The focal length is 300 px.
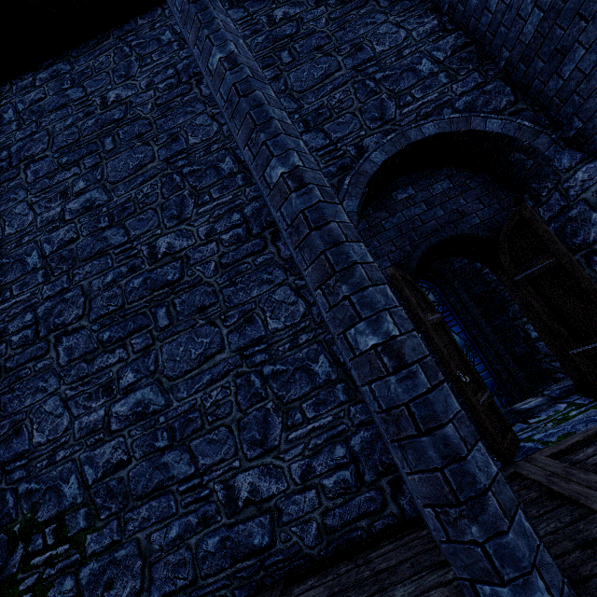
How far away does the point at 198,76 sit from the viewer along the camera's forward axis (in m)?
5.43

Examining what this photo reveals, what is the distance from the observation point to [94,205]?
4945 millimetres

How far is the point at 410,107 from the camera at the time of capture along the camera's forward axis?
4570 millimetres

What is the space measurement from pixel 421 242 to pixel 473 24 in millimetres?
3443

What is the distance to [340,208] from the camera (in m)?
2.37

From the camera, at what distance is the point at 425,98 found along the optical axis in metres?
4.58

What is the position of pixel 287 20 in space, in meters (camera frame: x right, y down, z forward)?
(-0.20, -5.13, 5.50)

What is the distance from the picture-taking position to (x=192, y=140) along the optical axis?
16.5 feet

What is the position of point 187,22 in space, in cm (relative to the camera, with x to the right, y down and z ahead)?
(-120, -296, 321)

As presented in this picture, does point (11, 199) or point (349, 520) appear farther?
point (11, 199)

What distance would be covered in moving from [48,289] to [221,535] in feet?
14.1

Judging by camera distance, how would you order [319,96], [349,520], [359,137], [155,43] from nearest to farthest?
1. [349,520]
2. [359,137]
3. [319,96]
4. [155,43]

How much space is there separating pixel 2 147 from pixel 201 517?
7.40 m

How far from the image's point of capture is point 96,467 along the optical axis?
375cm

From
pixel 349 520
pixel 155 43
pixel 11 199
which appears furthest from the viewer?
pixel 155 43

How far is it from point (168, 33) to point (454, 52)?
5355mm

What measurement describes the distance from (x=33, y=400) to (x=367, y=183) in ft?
18.3

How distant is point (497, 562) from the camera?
4.99ft

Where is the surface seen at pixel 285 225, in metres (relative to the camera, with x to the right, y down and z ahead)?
(-0.10, -0.59, 2.39)

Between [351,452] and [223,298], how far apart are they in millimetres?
2518

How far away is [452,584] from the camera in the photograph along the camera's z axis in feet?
6.89

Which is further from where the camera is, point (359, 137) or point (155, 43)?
point (155, 43)

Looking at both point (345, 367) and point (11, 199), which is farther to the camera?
point (11, 199)
